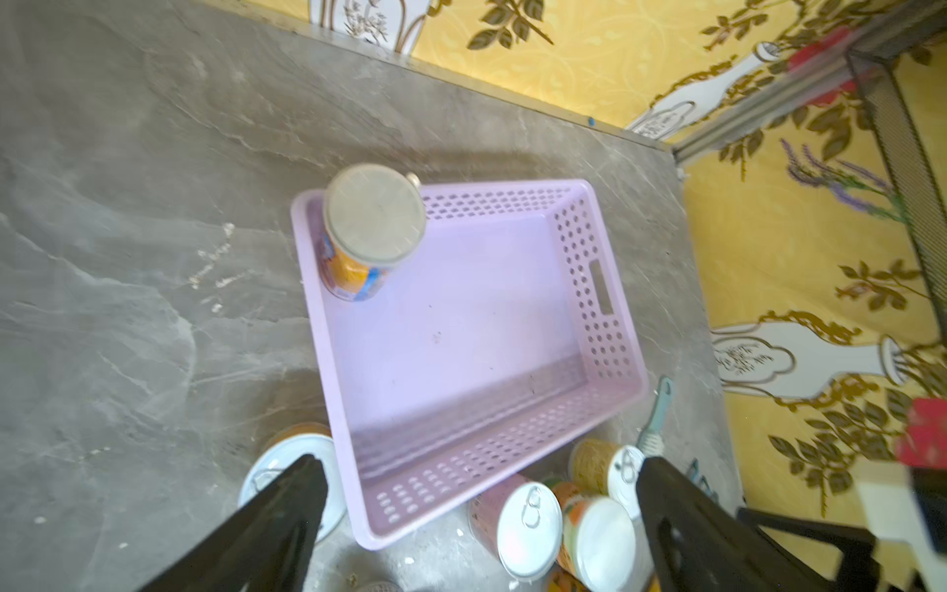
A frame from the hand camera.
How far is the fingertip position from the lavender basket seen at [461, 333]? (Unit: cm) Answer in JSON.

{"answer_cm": 29.1}

